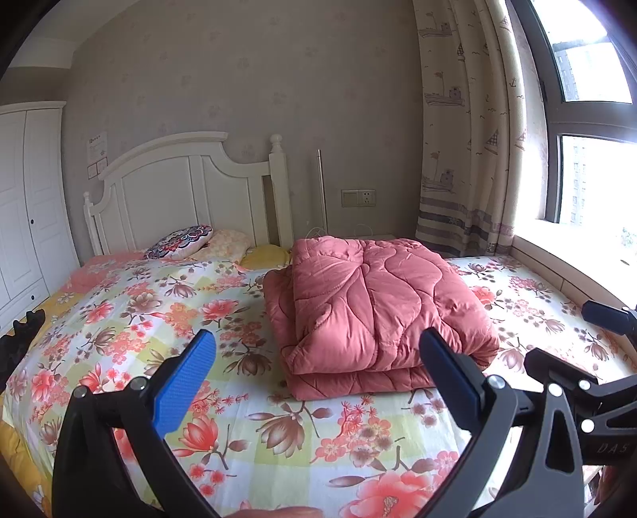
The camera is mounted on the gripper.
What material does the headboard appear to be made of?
The headboard appears to be made of painted wood.

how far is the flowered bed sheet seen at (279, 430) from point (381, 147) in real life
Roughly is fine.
52 inches

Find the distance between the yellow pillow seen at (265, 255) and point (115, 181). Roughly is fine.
49 inches

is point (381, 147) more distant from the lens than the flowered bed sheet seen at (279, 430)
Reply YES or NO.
YES

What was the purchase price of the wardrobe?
The photo does not show that.

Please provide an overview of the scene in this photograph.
The photograph shows a bedroom in daylight, with a floral-covered bed on which a folded, quilted item rests. A white headboard stands against a patterned wall, with a white wardrobe to the left and a curtained window to the right. Black mechanical gripper arms extend into the foreground from both sides.

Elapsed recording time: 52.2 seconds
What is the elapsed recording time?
52.2 seconds

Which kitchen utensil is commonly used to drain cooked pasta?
A colander

